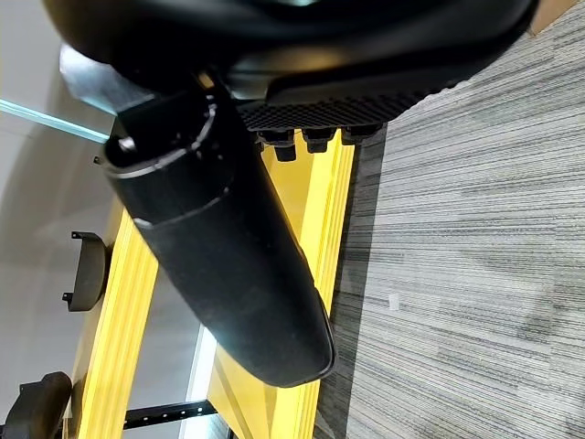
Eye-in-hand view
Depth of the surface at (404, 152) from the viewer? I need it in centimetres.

About 74.5 centimetres.

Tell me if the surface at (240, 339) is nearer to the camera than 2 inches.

No.

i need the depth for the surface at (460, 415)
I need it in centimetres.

About 52.0 centimetres.

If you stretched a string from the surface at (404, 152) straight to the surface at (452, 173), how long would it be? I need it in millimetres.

About 149 millimetres.

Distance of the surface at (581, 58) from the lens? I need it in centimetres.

About 48.8 centimetres.

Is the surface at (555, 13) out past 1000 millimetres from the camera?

No.

